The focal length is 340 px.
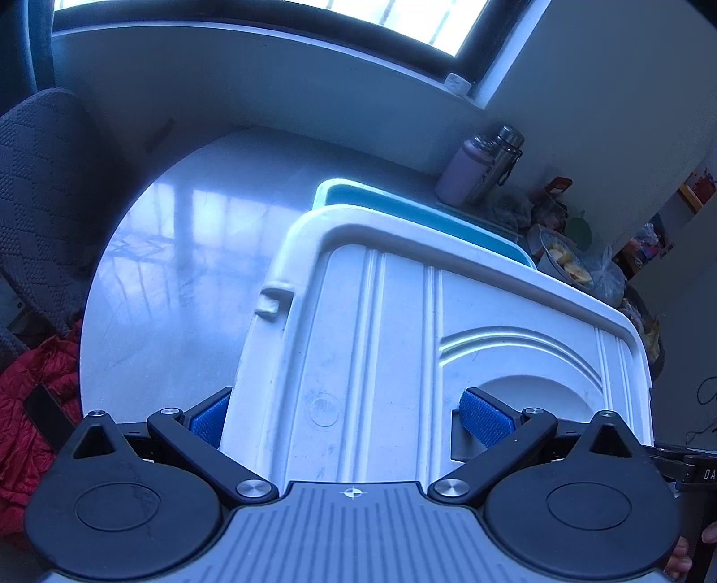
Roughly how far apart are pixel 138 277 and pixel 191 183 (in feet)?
0.712

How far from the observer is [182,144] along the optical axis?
68.3cm

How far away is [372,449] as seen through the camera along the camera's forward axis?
0.115 m

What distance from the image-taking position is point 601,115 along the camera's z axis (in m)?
0.573

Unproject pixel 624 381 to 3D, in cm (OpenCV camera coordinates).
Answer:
(18.8, 4.8, 17.5)

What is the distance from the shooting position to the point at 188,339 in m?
0.354

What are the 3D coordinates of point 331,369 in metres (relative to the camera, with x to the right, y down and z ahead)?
(-0.009, 0.021, 0.125)

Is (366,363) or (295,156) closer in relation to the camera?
(366,363)

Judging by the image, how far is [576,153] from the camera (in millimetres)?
681

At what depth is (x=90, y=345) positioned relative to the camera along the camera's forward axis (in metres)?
0.303

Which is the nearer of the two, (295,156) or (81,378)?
(81,378)

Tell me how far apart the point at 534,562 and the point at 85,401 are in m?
0.400

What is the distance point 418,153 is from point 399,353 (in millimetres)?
739

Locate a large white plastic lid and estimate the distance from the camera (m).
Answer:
(403, 341), 0.139 m

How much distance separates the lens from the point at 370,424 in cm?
11.9

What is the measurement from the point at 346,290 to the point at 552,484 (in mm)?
109

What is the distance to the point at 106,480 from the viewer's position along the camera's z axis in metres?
0.051

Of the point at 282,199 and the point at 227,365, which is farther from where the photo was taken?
the point at 282,199

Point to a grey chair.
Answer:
[40,188]

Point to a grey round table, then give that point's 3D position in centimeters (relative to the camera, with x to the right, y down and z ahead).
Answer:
(179, 269), at (-23.1, -5.6, 39.7)
